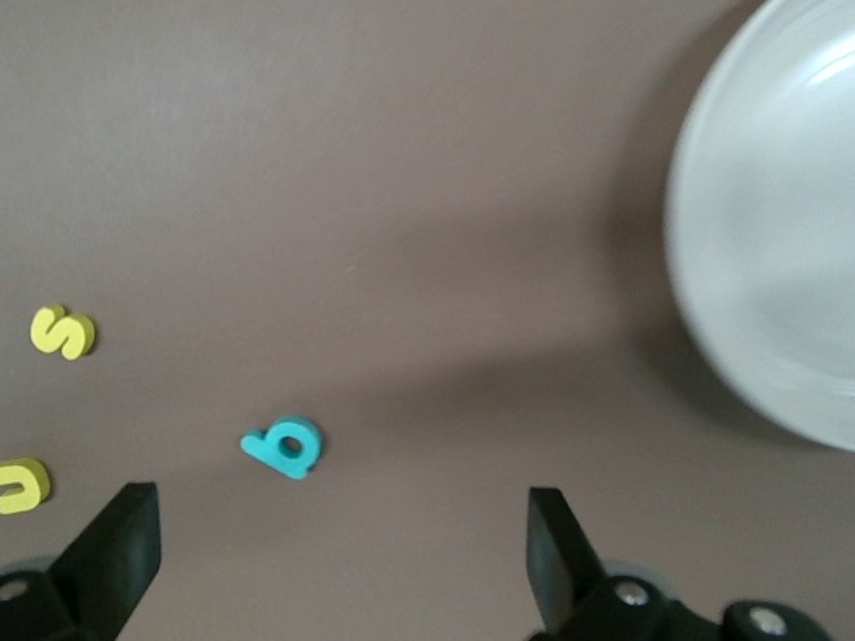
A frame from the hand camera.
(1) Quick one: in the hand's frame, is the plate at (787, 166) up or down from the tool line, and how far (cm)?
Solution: Up by 9.2 cm
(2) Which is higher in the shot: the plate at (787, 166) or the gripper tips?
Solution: The plate at (787, 166)
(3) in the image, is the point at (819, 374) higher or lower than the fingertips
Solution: Higher
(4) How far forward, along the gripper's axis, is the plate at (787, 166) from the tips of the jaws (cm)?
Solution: 9.0 cm
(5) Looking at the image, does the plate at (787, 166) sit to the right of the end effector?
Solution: Yes
